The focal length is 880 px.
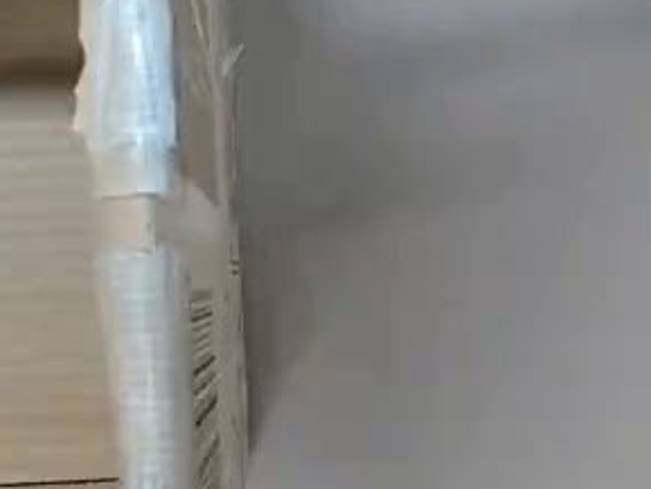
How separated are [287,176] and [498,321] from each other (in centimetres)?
9.5

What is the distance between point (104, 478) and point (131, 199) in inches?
8.71

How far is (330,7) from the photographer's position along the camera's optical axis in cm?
33.4

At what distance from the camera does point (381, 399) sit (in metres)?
0.328

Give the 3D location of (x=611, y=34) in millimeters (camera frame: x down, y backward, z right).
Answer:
(-78, -338, 106)

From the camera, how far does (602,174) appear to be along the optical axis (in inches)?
13.22

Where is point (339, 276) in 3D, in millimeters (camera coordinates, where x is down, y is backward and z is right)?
(12, -330, 4)

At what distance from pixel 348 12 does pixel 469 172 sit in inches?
2.99

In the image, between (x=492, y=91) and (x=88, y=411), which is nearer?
(x=88, y=411)

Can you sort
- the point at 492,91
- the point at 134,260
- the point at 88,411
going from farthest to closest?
the point at 492,91, the point at 88,411, the point at 134,260

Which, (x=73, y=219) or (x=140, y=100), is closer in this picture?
(x=140, y=100)

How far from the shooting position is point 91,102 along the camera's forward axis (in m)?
0.125

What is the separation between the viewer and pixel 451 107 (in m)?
0.334

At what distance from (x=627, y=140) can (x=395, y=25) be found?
0.096 meters

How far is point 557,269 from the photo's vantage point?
333 mm

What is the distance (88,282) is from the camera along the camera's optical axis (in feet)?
1.048

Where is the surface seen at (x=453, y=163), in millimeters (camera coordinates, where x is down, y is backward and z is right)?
(-30, -334, 47)

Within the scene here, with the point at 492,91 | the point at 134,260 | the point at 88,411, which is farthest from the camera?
the point at 492,91

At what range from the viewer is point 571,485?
12.99 inches

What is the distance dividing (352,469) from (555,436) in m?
0.075

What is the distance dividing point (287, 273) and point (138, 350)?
0.206 metres

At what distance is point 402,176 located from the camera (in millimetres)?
333

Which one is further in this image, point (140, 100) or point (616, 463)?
point (616, 463)
